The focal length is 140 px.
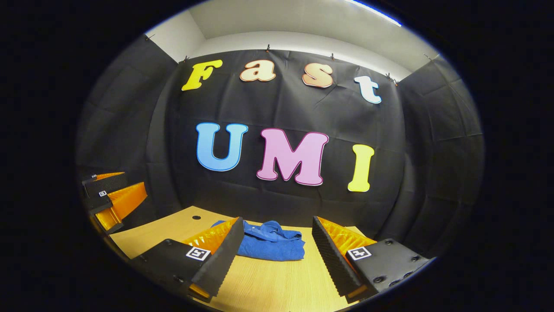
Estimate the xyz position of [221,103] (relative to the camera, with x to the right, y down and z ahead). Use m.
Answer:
(-0.343, -0.382, 0.729)

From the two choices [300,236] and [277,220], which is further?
[277,220]

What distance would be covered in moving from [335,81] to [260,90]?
1.624ft

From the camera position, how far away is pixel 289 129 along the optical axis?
0.710 meters

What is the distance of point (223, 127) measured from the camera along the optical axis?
731 millimetres

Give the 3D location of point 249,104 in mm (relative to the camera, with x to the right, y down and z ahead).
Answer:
(-167, -357, 730)

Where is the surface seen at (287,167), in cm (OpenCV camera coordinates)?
(4.7, 4.4, 70.4)

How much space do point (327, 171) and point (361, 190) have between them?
0.266 metres

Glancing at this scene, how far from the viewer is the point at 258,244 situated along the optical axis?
504 mm

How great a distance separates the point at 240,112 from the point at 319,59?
2.428 feet

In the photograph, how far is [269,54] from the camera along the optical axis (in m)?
0.728

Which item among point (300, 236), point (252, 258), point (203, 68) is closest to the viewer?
point (252, 258)

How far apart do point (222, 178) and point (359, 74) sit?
4.165 ft

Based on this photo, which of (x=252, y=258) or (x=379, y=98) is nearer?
(x=252, y=258)

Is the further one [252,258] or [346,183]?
[346,183]

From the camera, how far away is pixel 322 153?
0.698m

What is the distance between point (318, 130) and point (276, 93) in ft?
1.114

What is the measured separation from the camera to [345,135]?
0.698 metres

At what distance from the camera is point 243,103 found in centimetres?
73.1

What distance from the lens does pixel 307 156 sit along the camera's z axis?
2.277ft

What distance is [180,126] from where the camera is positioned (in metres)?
0.696

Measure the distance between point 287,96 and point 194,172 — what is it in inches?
29.74

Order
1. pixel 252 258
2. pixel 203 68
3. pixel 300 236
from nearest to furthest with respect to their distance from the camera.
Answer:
pixel 252 258 < pixel 300 236 < pixel 203 68
